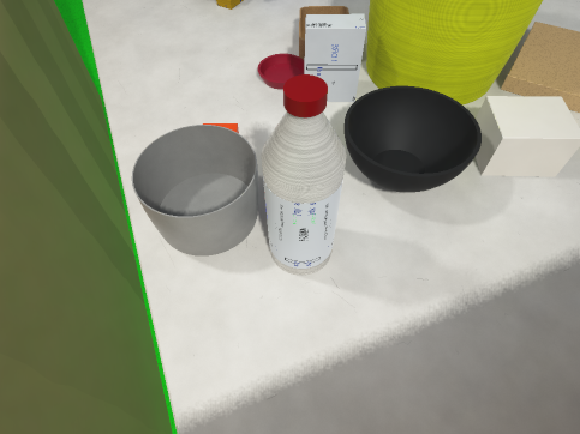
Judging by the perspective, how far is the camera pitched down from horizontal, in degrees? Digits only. 54
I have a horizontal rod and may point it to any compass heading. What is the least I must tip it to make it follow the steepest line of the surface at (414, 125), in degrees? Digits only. 56
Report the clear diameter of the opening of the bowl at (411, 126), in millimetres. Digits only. 138
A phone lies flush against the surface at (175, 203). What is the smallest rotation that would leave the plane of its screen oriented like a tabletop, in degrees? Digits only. 0
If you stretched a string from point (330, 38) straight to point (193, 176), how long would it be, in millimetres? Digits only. 245
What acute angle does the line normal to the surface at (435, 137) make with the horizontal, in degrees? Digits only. 35
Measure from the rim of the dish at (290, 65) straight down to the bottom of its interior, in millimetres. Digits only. 12
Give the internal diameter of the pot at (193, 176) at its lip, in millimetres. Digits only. 125
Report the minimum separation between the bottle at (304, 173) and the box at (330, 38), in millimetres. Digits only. 215
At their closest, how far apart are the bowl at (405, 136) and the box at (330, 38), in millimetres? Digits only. 66
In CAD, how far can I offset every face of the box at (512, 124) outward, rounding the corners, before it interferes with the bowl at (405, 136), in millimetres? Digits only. 27
